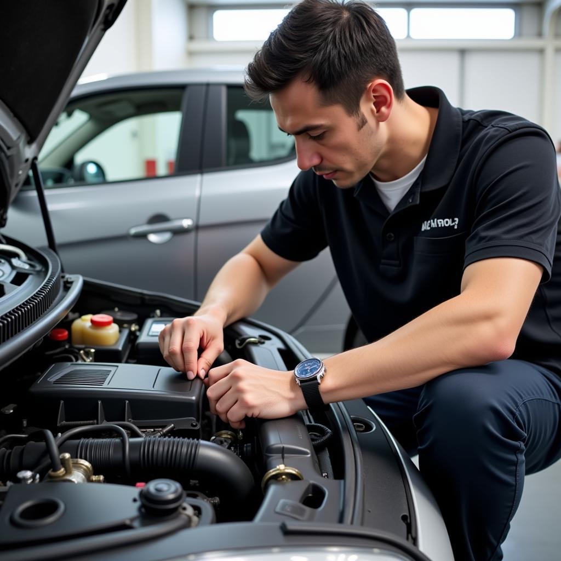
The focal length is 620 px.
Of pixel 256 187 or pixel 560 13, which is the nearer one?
pixel 256 187

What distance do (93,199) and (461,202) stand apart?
5.11 ft

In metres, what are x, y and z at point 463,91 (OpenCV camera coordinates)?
(2.57, -2.65, 8.75)

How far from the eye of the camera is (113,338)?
1354 millimetres

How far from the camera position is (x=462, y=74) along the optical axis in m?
8.72

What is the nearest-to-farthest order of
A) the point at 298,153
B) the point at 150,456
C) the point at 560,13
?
1. the point at 150,456
2. the point at 298,153
3. the point at 560,13

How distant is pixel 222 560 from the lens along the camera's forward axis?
0.65 metres

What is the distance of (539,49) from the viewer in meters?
8.62

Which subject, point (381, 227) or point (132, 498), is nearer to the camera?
point (132, 498)

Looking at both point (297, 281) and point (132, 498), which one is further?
point (297, 281)

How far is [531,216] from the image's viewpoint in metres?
1.10

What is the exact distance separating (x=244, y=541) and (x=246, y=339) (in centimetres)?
70

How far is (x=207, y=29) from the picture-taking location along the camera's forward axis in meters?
8.66

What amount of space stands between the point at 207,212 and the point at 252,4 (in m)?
7.12

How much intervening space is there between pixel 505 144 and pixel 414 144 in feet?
0.70

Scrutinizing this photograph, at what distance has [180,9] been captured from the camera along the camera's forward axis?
25.8ft

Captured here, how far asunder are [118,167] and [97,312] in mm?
5140

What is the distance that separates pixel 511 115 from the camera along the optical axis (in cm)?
132

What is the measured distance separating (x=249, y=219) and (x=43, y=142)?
38.9 inches

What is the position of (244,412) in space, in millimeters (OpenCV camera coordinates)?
(-59, 213, 1002)

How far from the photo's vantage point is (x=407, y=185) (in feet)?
4.48

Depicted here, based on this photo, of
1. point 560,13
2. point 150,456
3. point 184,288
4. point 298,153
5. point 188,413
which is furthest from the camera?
point 560,13

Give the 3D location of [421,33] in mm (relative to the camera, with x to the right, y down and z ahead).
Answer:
(1967, -3455, 8719)
